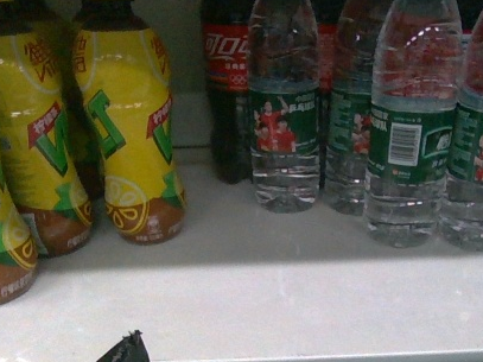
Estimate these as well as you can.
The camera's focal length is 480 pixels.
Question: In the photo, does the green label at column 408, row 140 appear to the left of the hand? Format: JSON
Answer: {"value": false}

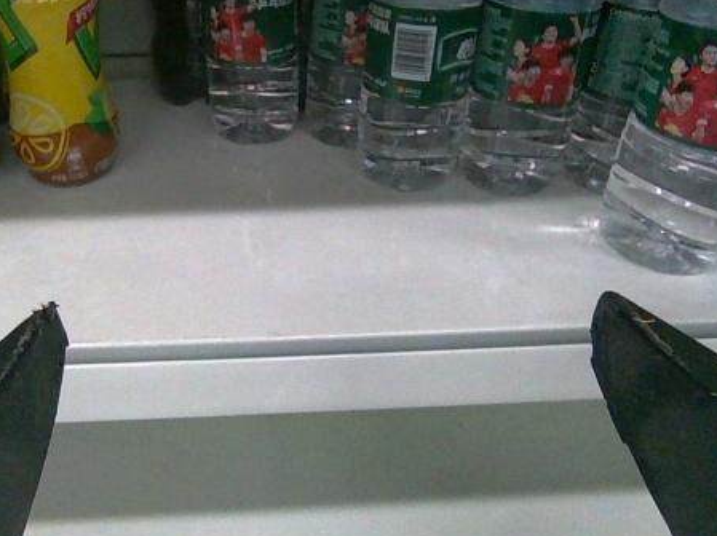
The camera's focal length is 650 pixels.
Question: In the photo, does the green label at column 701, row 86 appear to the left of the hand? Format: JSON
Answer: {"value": false}

